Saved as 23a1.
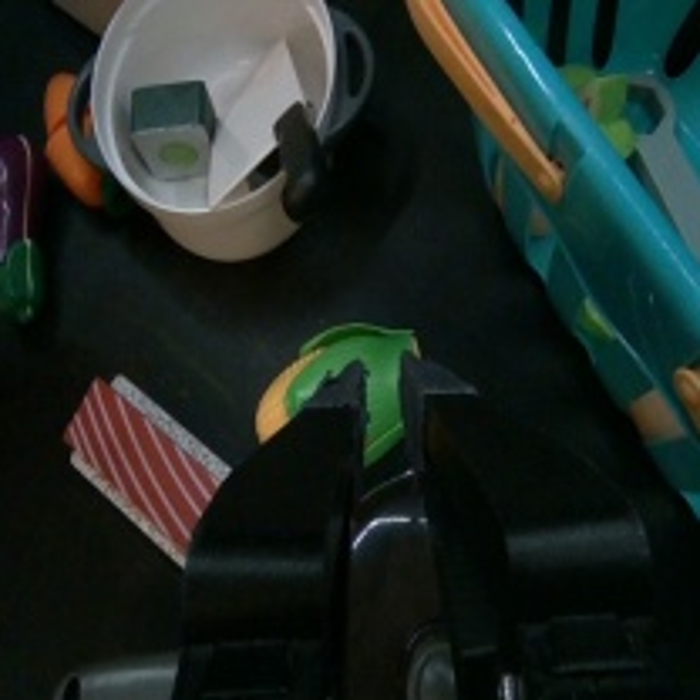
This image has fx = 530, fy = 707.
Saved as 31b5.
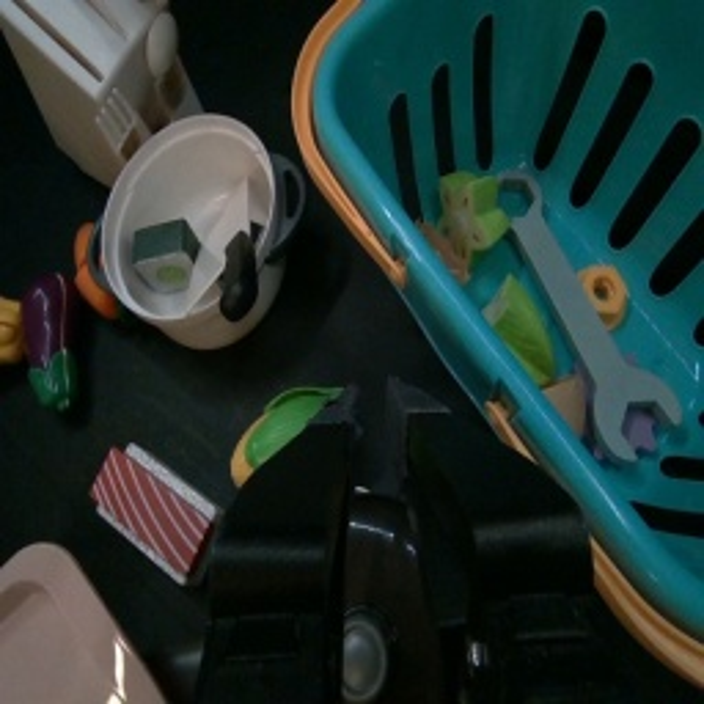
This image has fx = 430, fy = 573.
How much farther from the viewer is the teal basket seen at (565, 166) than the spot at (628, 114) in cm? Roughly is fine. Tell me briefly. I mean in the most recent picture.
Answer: Looks like 4 cm.
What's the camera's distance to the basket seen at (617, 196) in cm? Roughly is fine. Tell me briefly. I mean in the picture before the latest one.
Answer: Estimated at 13 cm.
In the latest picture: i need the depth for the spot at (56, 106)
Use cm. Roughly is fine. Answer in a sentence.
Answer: Its depth is about 29 cm.
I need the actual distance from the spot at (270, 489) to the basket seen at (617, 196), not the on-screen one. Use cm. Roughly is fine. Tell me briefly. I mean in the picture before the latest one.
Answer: Estimated: 10 cm.
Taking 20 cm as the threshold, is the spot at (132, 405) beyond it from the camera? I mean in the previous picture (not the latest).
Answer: Yes
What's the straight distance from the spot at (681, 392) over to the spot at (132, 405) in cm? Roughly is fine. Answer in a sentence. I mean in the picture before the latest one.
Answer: I get 21 cm.
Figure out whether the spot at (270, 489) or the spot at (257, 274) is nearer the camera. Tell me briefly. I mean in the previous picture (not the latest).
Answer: Going with the spot at (270, 489).
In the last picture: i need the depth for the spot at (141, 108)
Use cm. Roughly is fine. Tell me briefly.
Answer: 29 cm from the camera.
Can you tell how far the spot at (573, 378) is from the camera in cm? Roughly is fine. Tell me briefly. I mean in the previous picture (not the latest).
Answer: 24 cm from the camera.
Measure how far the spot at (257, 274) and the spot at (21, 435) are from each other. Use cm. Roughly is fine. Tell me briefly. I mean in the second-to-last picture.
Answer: approx 13 cm
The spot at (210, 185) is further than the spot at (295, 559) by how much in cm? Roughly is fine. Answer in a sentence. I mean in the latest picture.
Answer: The spot at (210, 185) sits 24 cm further back.
